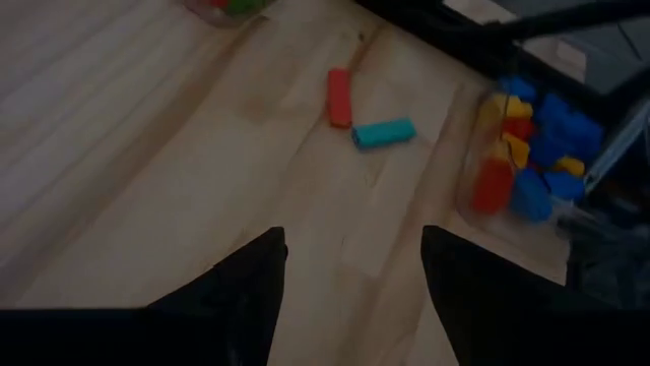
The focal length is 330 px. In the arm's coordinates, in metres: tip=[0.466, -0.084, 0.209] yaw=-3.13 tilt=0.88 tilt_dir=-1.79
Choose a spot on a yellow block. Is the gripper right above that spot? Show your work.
Yellow block: pixel (520, 148)
Where the gripper would land: (275, 318)
Gap right in the picture ≈ 0.237 m
Gap up in the picture ≈ 0.167 m
Picture right, in the arm's axes = (cos(yaw), sin(yaw)) = (cos(-3.13), sin(-3.13)) = (-1.000, -0.012)
Picture up, in the arm's axes = (-sin(yaw), cos(yaw)) = (0.012, -1.000)
Move = gap right × picture right + gap up × picture up = 0.237 × (-1.000, -0.012) + 0.167 × (0.012, -1.000) = (-0.235, -0.170) m
Target = tip + move = (0.466, -0.084) + (-0.235, -0.170) = (0.231, -0.254) m
Length of the move = √((-0.235)² + (-0.170)²) = 0.290 m
Lined up (within 0.02 m)? 0.290 ≥ 0.02, so no
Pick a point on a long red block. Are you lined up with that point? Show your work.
Long red block: pixel (339, 105)
Where the gripper would land: (275, 318)
Gap right in the picture ≈ 0.054 m
Gap up in the picture ≈ 0.232 m
Picture right, in the arm's axes = (cos(yaw), sin(yaw)) = (cos(-3.13), sin(-3.13)) = (-1.000, -0.012)
Picture up, in the arm's axes = (-sin(yaw), cos(yaw)) = (0.012, -1.000)
Move = gap right × picture right + gap up × picture up = 0.054 × (-1.000, -0.012) + 0.232 × (0.012, -1.000) = (-0.051, -0.233) m
Target = tip + move = (0.466, -0.084) + (-0.051, -0.233) = (0.415, -0.317) m
Length of the move = √((-0.051)² + (-0.233)²) = 0.239 m
Lined up (within 0.02 m)? 0.239 ≥ 0.02, so no
